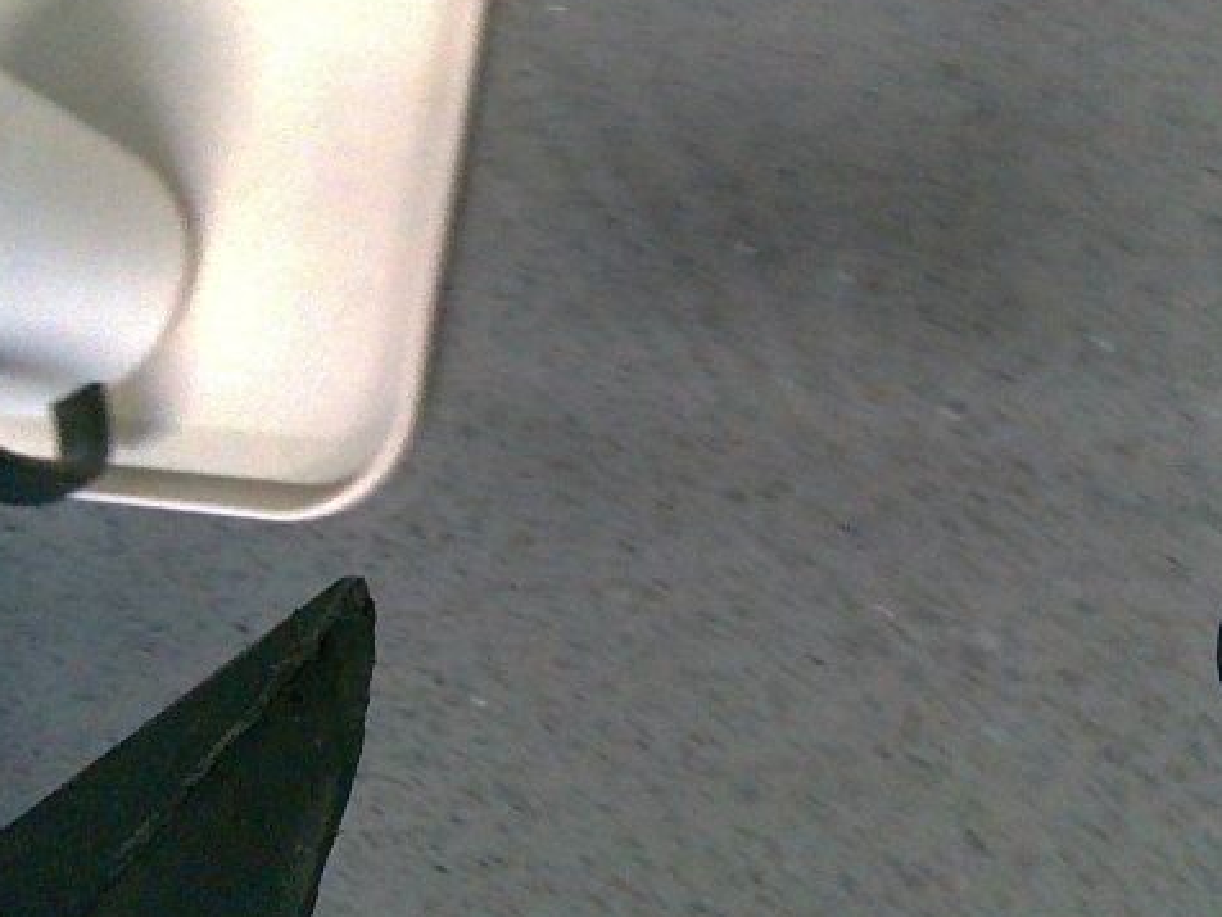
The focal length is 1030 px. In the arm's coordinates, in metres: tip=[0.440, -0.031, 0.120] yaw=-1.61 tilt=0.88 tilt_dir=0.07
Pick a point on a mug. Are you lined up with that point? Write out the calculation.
Mug: at (14, 245)
Where the gripper would land if lowered straight down: (829, 703)
Gap right in the picture ≈ -0.189 m
Gap up in the picture ≈ 0.100 m
Picture right, in the arm's axes = (cos(yaw), sin(yaw)) = (cos(-1.61), sin(-1.61)) = (-0.039, -0.999)
Picture up, in the arm's axes = (-sin(yaw), cos(yaw)) = (0.999, -0.039)
Move = gap right * picture right + gap up * picture up = -0.189 * (-0.039, -0.999) + 0.100 * (0.999, -0.039) = (0.107, 0.185) m
Target = tip + move = (0.440, -0.031) + (0.107, 0.185) = (0.547, 0.154) m
Length of the move = sqrt(0.107^2 + 0.185^2) = 0.214 m
Lined up (within 0.02 m)? 0.214 >= 0.02, so no
